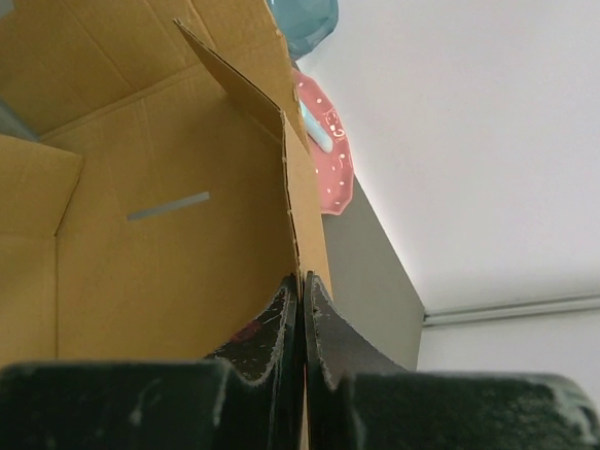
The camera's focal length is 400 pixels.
**Question:** Can you tell how much farther the camera is from point <360, 55> than from point <66, 73>?
**Answer:** roughly 0.36 meters

**Question:** I'm wondering how far point <327, 45> is from point <104, 258>.
**Answer:** roughly 0.48 meters

**Question:** Compute the depth of point <590, 380> in camera coordinates.
**Answer:** roughly 0.59 meters

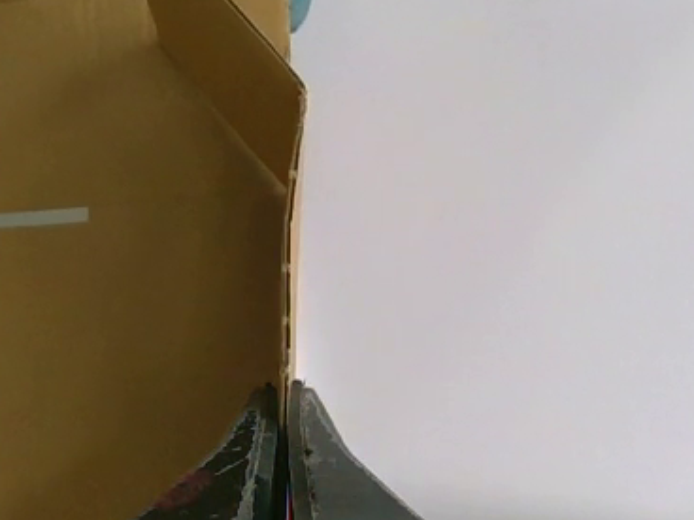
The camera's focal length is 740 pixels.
**Question:** Can you tell how much farther the camera is from point <645, 65> than from point <142, 483>?
**Answer:** roughly 0.40 meters

**Question:** I'm wondering how far point <660, 29> is from point <645, 65>.
**Answer:** roughly 0.03 meters

**Question:** Compute the depth of point <660, 29> in camera coordinates.
**Answer:** roughly 0.57 meters

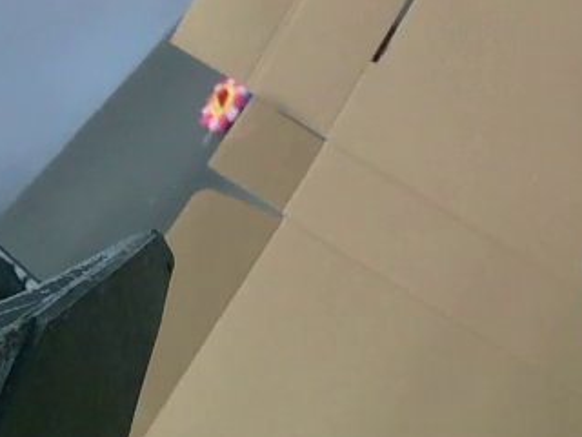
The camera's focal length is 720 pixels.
**Question:** I'm wondering how far point <528, 254> is from point <255, 374>.
**Answer:** roughly 0.19 meters

**Question:** Compute the depth of point <410, 0> in camera coordinates.
**Answer:** roughly 0.45 meters

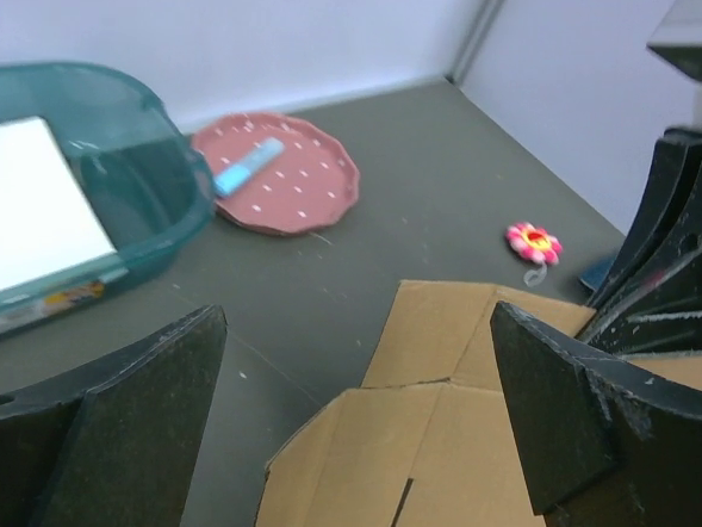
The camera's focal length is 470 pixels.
**Question:** I'm wondering how far point <540, 205> is from point <8, 38>.
**Answer:** roughly 0.65 meters

**Question:** Compute the depth of point <540, 205> in camera coordinates.
**Answer:** roughly 0.67 meters

